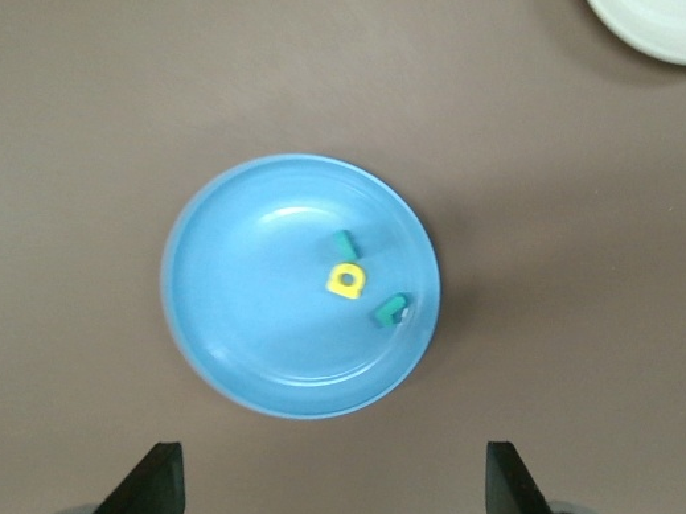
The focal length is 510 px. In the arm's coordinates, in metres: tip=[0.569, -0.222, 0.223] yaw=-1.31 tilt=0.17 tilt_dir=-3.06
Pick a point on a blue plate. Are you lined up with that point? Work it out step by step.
Blue plate: pixel (292, 349)
Where the gripper would land: (363, 269)
Gap right in the picture ≈ -0.056 m
Gap up in the picture ≈ -0.064 m
Picture right, in the arm's axes = (cos(yaw), sin(yaw)) = (cos(-1.31), sin(-1.31)) = (0.258, -0.966)
Picture up, in the arm's axes = (-sin(yaw), cos(yaw)) = (0.966, 0.258)
Move = gap right × picture right + gap up × picture up = -0.056 × (0.258, -0.966) + (-0.064) × (0.966, 0.258) = (-0.076, 0.038) m
Goal = tip + move = (0.569, -0.222) + (-0.076, 0.038) = (0.493, -0.184) m
Length of the move = √((-0.076)² + 0.038²) = 0.085 m
Lined up (within 0.02 m)? 0.085 ≥ 0.02, so no
